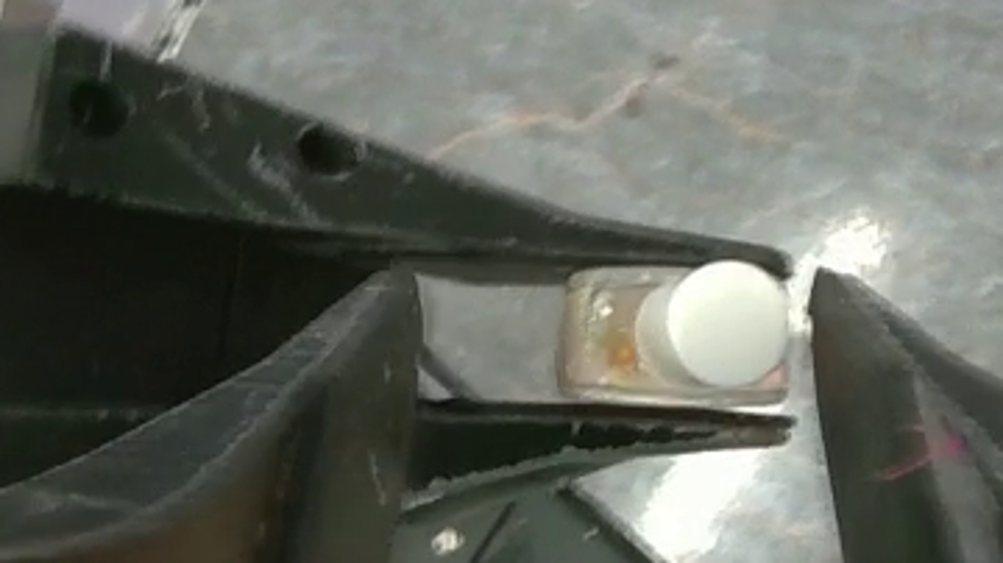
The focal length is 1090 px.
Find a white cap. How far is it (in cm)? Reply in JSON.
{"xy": [711, 330], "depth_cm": 16.0}
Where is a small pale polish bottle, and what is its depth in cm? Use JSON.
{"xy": [650, 335], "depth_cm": 16.0}
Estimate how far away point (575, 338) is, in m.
0.17
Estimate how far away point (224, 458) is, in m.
0.09
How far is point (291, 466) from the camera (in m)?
0.09
